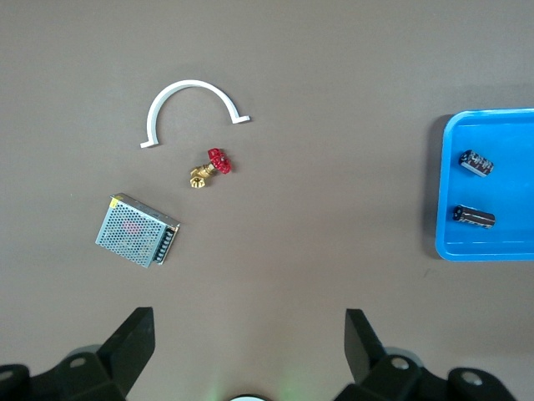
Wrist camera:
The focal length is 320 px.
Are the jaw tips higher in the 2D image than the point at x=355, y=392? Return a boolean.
true
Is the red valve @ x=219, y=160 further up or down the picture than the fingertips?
up
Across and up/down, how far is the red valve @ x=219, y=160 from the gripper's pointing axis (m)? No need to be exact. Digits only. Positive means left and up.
0.08, 0.10
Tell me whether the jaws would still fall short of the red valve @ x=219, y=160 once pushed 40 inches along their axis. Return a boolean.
false
